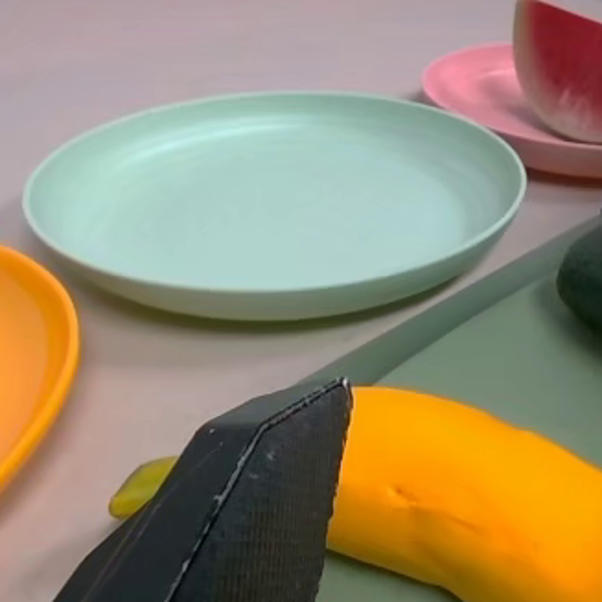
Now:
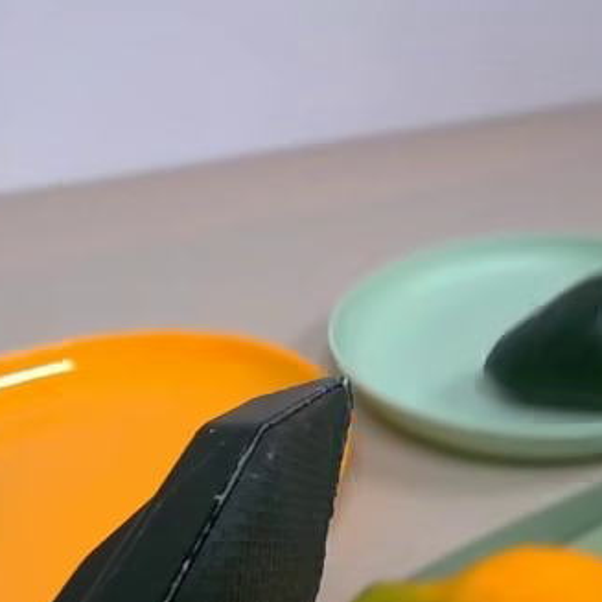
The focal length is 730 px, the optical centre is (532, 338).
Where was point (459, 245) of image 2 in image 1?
[175, 106]
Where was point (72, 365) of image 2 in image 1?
out of view
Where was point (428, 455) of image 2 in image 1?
[179, 332]
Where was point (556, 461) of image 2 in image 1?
[328, 319]
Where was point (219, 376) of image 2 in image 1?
out of view
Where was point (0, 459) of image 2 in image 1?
out of view
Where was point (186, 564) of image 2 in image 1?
on the gripper
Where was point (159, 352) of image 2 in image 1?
out of view
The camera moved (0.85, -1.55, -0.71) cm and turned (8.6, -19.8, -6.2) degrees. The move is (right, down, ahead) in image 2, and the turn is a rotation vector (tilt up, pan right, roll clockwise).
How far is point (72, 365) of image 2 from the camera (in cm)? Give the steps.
Match in image 1: out of view, so can't triangulate
Depth ≈ 31.8 cm
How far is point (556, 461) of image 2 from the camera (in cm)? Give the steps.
Match in image 1: (328, 319)
Lens distortion: small
Without the rotation = (328, 319) rotated by (-8.6, 19.8, 6.2) degrees = (582, 421)
Shift in y = 421 − 461 = -40 px
Pixels from centre = 421 − 338 = 83 px
Depth = (focal length × move down − pixels from centre × move ahead) / shift = (730 × (-1.55) − 83 × (-0.71)) / (-40) = (-1131.5 − (-58.93)) / (-40) = -1072.57 / (-40) = 26.8 cm
